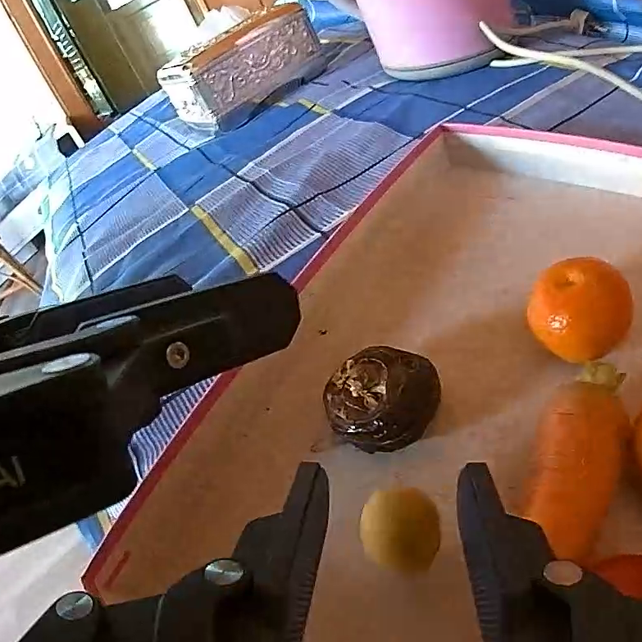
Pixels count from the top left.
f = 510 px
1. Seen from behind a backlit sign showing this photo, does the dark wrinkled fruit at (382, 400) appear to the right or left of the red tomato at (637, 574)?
Right.
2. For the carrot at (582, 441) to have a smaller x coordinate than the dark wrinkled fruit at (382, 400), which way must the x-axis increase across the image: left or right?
Left.
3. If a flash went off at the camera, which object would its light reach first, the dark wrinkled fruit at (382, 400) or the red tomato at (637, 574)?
The red tomato.
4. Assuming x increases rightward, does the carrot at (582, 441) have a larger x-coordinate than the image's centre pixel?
Yes.
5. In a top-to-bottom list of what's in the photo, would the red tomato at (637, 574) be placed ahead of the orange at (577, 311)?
No.
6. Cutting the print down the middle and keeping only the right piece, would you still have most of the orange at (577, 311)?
Yes.
